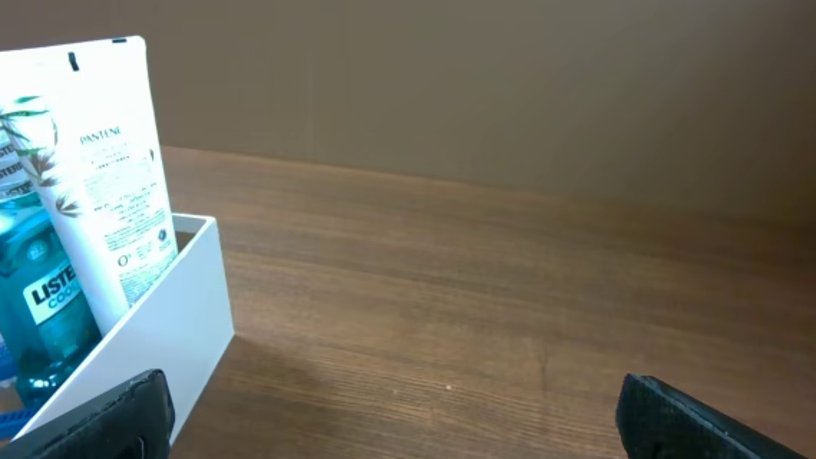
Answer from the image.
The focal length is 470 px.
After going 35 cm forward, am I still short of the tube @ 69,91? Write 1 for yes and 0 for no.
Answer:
0
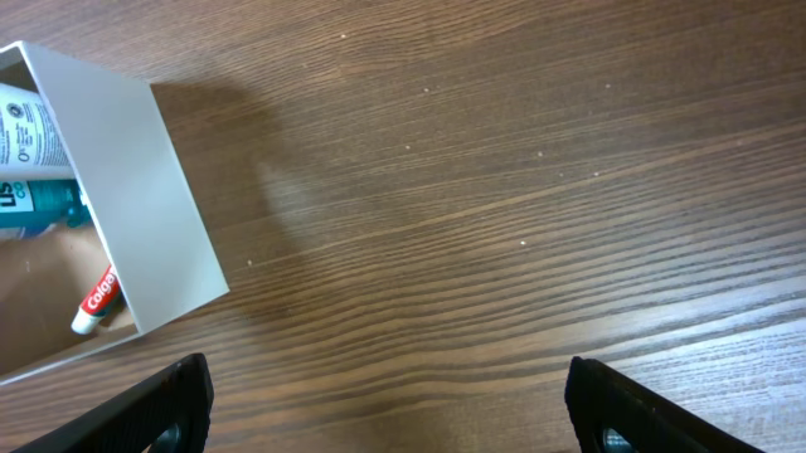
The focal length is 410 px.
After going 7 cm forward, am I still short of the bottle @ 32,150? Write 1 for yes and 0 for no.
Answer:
1
